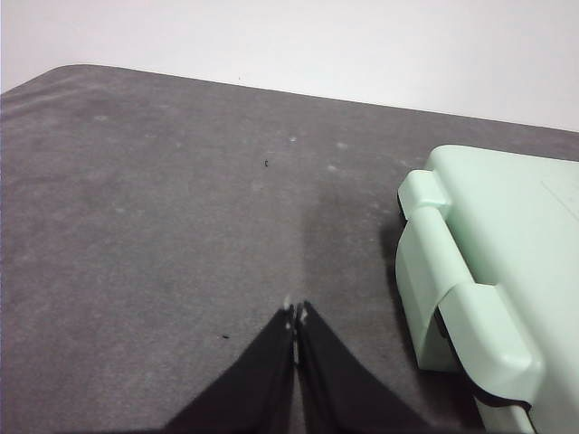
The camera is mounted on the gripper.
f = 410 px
Q: distance from camera to the spot at x=245, y=137? Use centimetres. Roughly is fine.
A: 51
Q: hey which is further back, the spot at x=467, y=207 or the spot at x=490, y=262
A: spot at x=467, y=207
Q: At what distance from the camera does the spot at x=56, y=92 appear? Use centimetres. Roughly is fine.
A: 55
Q: Say the depth of the spot at x=227, y=268. Use centimetres. Roughly is fine.
A: 31
Q: What's the length of the vector from the spot at x=227, y=268 to the spot at x=394, y=336? Use centimetres. Roughly is fine.
A: 13
Q: Range to the spot at x=301, y=276? Use centimetres. Roughly is fine.
A: 31
